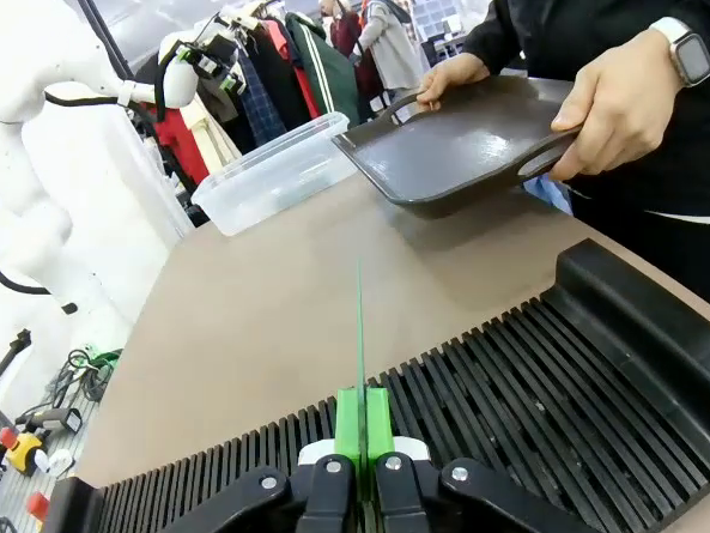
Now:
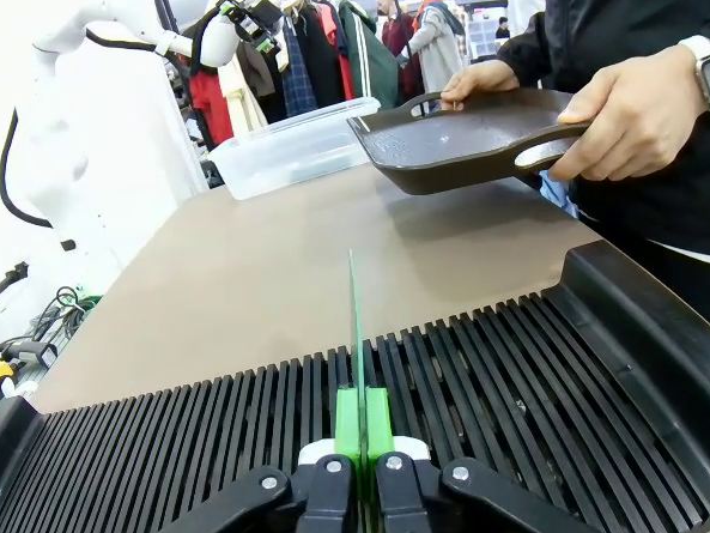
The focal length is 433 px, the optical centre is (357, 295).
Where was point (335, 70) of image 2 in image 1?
[293, 83]
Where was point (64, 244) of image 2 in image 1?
[65, 309]
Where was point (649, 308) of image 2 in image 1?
[638, 301]
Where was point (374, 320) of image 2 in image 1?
[394, 347]
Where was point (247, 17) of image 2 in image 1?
[203, 56]
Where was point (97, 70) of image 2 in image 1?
[59, 125]
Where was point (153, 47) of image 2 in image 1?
[115, 99]
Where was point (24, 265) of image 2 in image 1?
[26, 332]
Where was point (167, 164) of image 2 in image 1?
[145, 205]
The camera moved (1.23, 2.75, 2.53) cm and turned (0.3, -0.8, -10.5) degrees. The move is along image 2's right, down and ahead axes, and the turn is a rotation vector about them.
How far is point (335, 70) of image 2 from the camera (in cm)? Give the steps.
Same point in image 1: (293, 83)
Lens distortion: too large to triangulate
Depth ≈ 170.1 cm
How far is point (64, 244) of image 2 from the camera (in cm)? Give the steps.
Same point in image 1: (65, 309)
Lens distortion: too large to triangulate
Depth ≈ 83.3 cm
